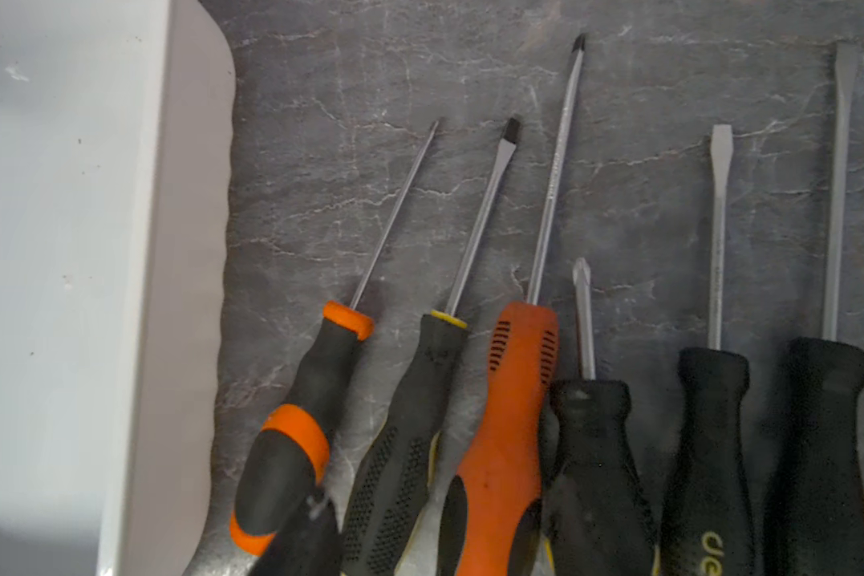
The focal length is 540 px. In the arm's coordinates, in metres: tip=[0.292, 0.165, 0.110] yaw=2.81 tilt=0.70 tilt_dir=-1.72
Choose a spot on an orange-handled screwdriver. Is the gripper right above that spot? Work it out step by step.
Orange-handled screwdriver: pixel (505, 455)
Going straight down, the gripper lands at: (478, 448)
Error right in the picture ≈ 0.008 m
Error up in the picture ≈ -0.002 m
Picture right, in the arm's axes = (cos(yaw), sin(yaw)) = (cos(2.81), sin(2.81)) = (-0.946, 0.326)
Picture up, in the arm's axes = (-sin(yaw), cos(yaw)) = (-0.326, -0.946)
Move = error right × picture right + error up × picture up = 0.008 × (-0.946, 0.326) + (-0.002) × (-0.326, -0.946) = (-0.007, 0.005) m
New position = tip + move = (0.292, 0.165) + (-0.007, 0.005) = (0.285, 0.170) m
Length of the move = √((-0.007)² + 0.005²) = 0.009 m
Lined up (within 0.02 m)? 0.009 < 0.02, so yes
